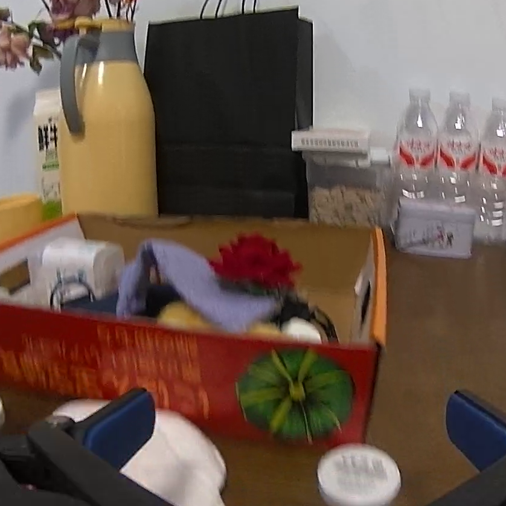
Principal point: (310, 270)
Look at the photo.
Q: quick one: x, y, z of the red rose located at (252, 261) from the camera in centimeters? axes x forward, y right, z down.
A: (28.2, -3.1, -1.6)
